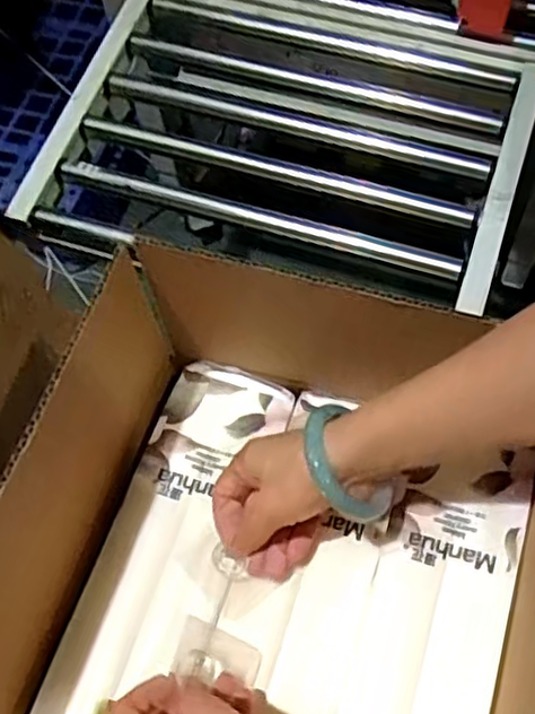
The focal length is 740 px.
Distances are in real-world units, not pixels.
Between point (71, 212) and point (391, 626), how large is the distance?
2.270 feet

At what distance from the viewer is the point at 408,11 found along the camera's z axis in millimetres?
1021

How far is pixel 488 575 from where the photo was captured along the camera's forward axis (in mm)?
456

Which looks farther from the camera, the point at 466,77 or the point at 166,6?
the point at 166,6

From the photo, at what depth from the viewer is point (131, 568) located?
1.594 feet

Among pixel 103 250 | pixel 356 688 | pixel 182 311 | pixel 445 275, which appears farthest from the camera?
pixel 103 250

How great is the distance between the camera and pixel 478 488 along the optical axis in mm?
477

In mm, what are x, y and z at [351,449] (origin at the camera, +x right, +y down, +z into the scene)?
(45, 49, 391)

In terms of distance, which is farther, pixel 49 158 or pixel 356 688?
pixel 49 158

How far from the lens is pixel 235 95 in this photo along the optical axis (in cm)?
112.3

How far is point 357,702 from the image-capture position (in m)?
0.437

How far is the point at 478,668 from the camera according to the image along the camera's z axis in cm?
43.9

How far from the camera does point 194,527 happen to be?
0.485m

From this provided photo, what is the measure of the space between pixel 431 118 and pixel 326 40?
18.8 centimetres

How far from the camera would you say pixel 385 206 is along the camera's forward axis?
2.931 feet

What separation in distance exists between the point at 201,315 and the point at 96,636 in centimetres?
21.7

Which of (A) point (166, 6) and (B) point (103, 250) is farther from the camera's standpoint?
(A) point (166, 6)

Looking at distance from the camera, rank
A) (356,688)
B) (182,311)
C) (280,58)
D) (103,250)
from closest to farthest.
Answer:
(356,688)
(182,311)
(103,250)
(280,58)

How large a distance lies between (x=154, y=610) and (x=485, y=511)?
8.73 inches

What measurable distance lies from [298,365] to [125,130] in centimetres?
58.8

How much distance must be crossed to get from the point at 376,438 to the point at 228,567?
0.153 metres

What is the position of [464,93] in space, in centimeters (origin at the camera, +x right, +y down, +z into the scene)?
(26.0, -34.5, 96.8)

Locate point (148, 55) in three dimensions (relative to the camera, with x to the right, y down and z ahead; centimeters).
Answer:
(-16.3, -41.8, 107.3)
